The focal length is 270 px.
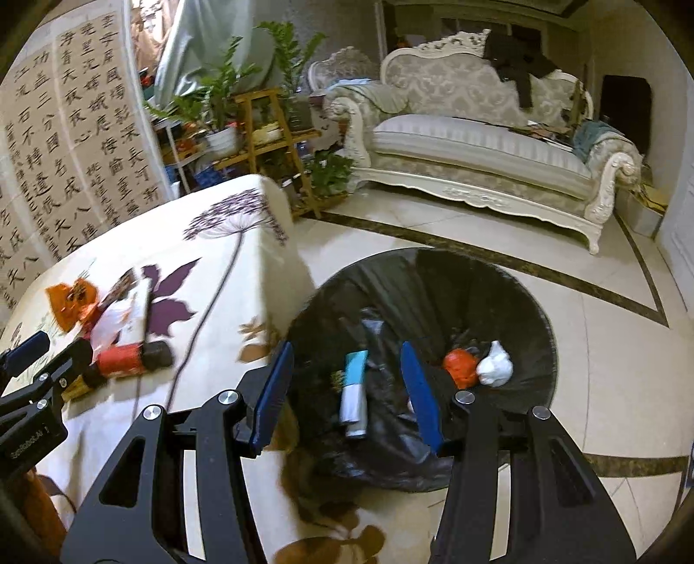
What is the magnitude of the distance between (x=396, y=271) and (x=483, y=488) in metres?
0.294

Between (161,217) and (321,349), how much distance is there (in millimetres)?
335

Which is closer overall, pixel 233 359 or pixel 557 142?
pixel 233 359

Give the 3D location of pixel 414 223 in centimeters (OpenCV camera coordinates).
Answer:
(34.9, -29.6, 136.0)

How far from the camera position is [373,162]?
4.826ft

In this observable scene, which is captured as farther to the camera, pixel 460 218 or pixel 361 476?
pixel 460 218

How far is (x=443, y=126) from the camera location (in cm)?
118.9

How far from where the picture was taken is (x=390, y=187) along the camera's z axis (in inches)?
65.81

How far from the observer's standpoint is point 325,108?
1.385 meters

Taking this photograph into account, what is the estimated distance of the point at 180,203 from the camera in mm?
380

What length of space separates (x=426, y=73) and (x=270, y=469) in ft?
7.093

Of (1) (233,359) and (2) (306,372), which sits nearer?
(1) (233,359)

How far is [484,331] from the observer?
31.3 centimetres

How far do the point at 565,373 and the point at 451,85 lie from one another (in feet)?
6.020

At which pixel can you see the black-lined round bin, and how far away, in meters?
(534, 304), 0.238 meters

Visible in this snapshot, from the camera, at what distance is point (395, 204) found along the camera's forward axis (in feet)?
4.953

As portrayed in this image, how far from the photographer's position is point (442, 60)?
1351 millimetres

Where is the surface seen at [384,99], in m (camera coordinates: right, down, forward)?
(0.232, -1.134, 1.398)
